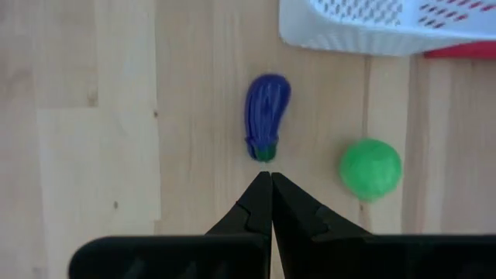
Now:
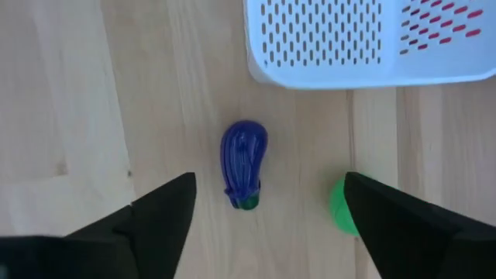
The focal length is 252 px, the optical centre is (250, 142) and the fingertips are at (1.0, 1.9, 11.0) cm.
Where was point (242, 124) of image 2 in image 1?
[268, 76]
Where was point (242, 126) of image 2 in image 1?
[268, 78]
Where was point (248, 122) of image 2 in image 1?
[274, 75]
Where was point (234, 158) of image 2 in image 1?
[258, 106]
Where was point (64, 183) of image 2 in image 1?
[93, 114]
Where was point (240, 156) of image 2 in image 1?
[264, 107]
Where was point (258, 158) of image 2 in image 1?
[280, 110]
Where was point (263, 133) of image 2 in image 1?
[287, 87]
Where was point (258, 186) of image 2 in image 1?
[277, 138]
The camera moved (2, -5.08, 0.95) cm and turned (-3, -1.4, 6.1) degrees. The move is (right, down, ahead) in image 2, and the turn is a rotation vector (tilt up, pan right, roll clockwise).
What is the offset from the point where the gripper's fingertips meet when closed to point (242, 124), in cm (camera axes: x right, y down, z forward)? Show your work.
In image 1: (268, 76)
Lens distortion: small
Without the rotation = (268, 76) rotated by (3, 1.4, -6.1) degrees = (267, 60)
Disparity in y = 60 - 124 = -64 px
Pixels from centre = 60 - 142 = -82 px
Depth = (focal length × move down - pixels from centre × move ahead) / disparity = (252 × (-5.08) - (-82) × 0.95) / (-64) = (-1280.16 - (-77.9)) / (-64) = -1202.26 / (-64) = 18.8 cm
Right of the camera = (x - centre x) × depth / focal length = (242 - 250) × 18.8 / 252 = -0.6 cm
Down from the camera = (y - centre y) × depth / focal length = (124 - 142) × 18.8 / 252 = -1.3 cm
From the fingertips = (right, down, depth) - fingertips = (-0.6, -1.3, 18.8) - (1.0, 1.9, 11.0) = (-1.6, -3.2, 7.8) cm
If I closed now, would that point be between the fingertips? no
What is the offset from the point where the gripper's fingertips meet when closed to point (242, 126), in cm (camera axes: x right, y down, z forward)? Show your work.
In image 1: (268, 78)
Lens distortion: small
Without the rotation = (268, 78) rotated by (3, 1.4, -6.1) degrees = (267, 62)
Disparity in y = 62 - 126 = -64 px
Pixels from centre = 62 - 142 = -80 px
Depth = (focal length × move down - pixels from centre × move ahead) / disparity = (252 × (-5.08) - (-80) × 0.95) / (-64) = (-1280.16 - (-76)) / (-64) = -1204.16 / (-64) = 18.8 cm
Right of the camera = (x - centre x) × depth / focal length = (242 - 250) × 18.8 / 252 = -0.6 cm
Down from the camera = (y - centre y) × depth / focal length = (126 - 142) × 18.8 / 252 = -1.2 cm
From the fingertips = (right, down, depth) - fingertips = (-0.6, -1.2, 18.8) - (1.0, 1.9, 11.0) = (-1.6, -3.1, 7.8) cm
If I closed now, would that point be between the fingertips? no
